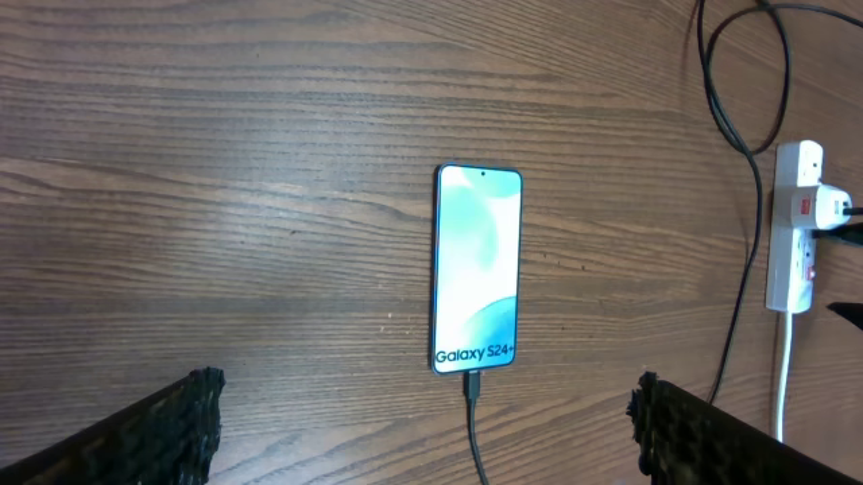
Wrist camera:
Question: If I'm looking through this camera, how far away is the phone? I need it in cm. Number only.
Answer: 33.6

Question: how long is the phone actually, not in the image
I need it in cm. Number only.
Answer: 15.6

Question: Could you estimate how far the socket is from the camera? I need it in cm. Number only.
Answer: 51.3

